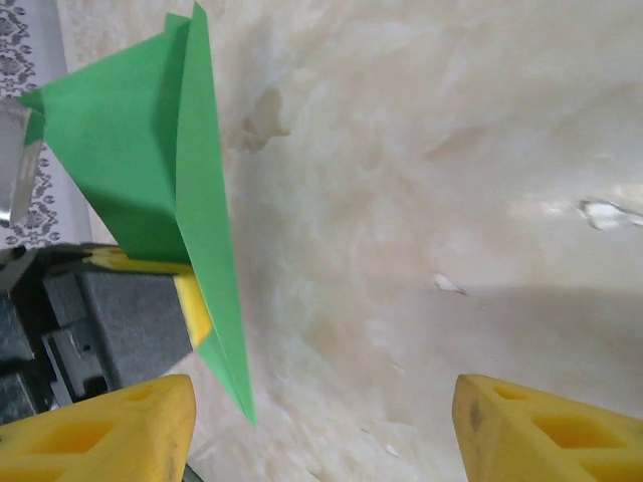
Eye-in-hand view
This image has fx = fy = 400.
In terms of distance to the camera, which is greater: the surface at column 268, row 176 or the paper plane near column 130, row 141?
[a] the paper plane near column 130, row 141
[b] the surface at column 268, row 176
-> b
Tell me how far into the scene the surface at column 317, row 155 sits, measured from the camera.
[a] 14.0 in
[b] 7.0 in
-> b
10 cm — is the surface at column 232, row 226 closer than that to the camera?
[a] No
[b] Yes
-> a
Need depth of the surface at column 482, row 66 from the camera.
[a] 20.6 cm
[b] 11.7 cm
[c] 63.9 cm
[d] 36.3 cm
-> b
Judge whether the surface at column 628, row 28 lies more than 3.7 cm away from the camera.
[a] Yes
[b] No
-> a
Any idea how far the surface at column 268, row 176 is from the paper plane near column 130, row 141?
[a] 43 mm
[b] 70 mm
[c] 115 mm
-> b
